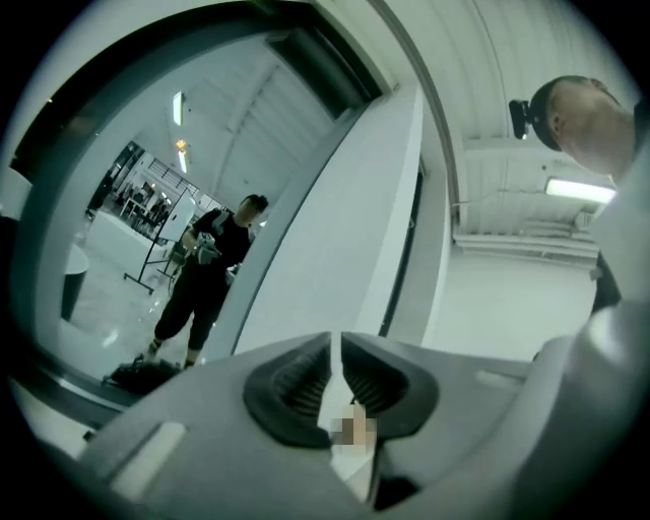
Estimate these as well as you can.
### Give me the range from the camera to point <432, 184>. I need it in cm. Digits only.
114.2

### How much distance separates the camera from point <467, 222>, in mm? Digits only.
1724

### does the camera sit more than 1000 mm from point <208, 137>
yes

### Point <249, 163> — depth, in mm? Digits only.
2339

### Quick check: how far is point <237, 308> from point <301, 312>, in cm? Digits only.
34.6

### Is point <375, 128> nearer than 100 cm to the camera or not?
yes

